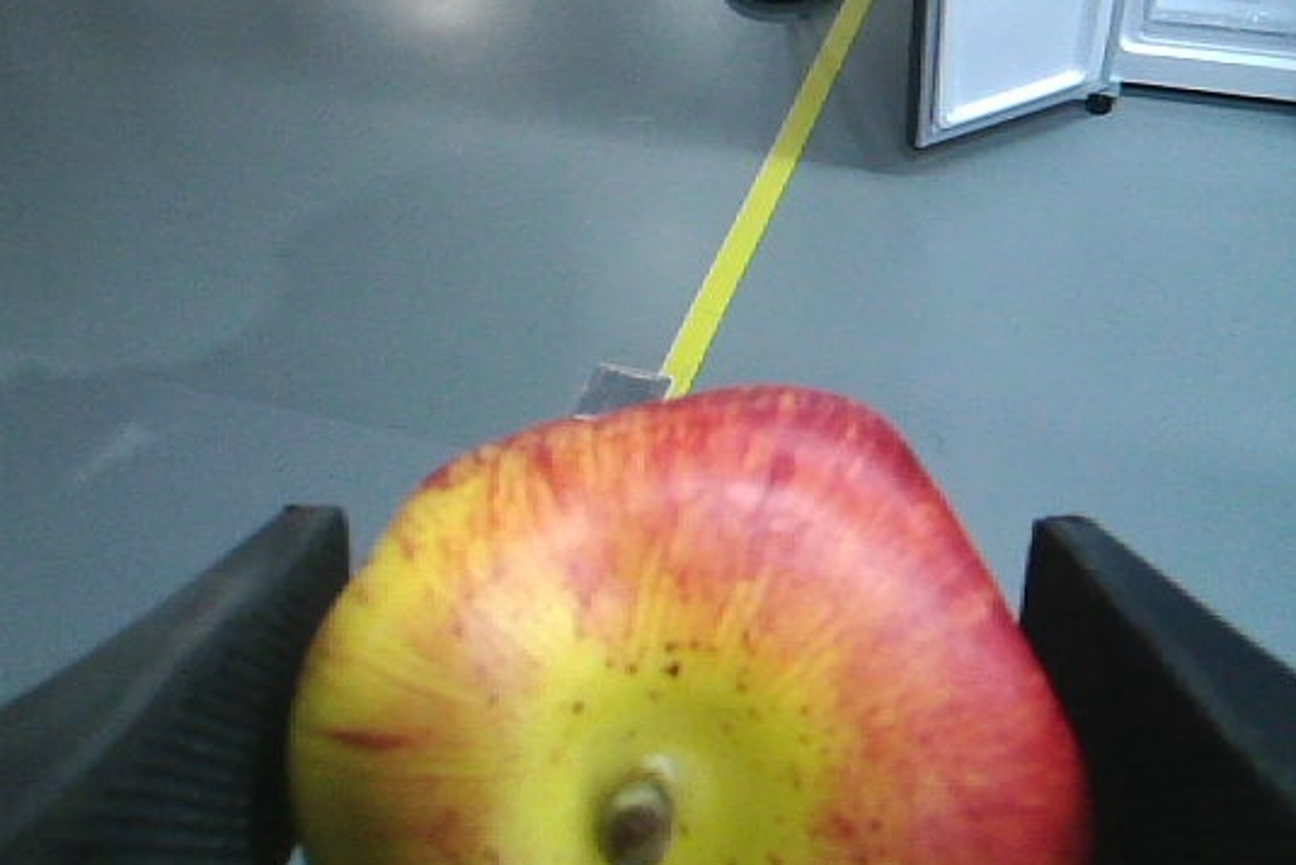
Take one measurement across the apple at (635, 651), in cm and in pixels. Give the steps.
True size ≈ 6.1 cm
Edges: (311, 651), (1030, 651)
Size in the image = 1030 − 311 = 719 px
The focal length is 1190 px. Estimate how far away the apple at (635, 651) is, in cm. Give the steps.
Distance from the camera = focal length × true size ÷ size in the image = 1190 × 6.1 ÷ 719 = 10.1 cm
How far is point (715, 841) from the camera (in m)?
0.095
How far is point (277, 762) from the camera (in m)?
0.101
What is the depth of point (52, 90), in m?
2.509
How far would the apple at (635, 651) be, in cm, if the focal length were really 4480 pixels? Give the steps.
Distance from the camera = focal length × true size ÷ size in the image = 4480 × 6.1 ÷ 719 = 38.0 cm
